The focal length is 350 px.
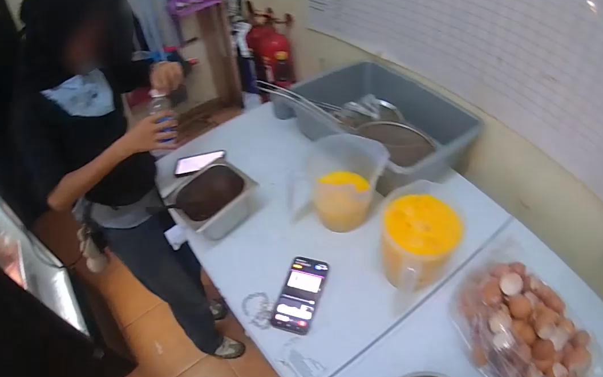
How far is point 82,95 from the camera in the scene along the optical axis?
71.8 centimetres

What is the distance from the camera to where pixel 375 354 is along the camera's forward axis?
1.903 feet

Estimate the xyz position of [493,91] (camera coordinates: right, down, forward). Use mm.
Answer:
(461, -260, 757)

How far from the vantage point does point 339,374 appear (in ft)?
1.861

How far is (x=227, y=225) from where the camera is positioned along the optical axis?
80.4 cm

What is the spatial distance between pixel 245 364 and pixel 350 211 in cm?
102.3

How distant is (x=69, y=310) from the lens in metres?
1.243

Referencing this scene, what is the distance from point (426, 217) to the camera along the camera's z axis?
1.983ft

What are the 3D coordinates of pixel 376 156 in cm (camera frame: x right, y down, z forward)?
(15.1, -6.8, 70.7)

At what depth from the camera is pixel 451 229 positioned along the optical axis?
0.586 m

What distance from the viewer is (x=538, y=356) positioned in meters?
0.450

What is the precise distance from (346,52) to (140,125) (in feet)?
2.327

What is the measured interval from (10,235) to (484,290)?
63.96 inches

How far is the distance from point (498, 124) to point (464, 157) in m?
0.156

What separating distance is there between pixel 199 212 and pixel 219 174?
0.104 m

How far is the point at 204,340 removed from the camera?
4.337 ft

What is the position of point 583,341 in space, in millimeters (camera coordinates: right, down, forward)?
(537, 264, 459)
